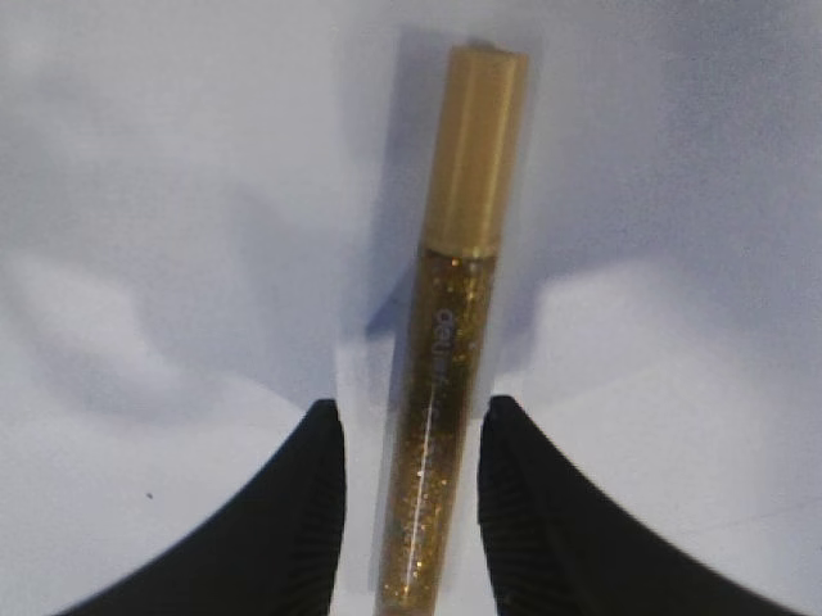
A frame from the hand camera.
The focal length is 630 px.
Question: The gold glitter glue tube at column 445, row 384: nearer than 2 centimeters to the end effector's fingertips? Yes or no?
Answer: Yes.

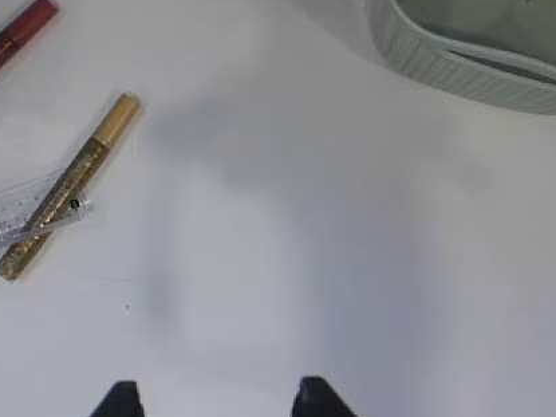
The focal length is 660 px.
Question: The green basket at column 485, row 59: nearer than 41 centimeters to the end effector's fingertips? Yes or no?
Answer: Yes.

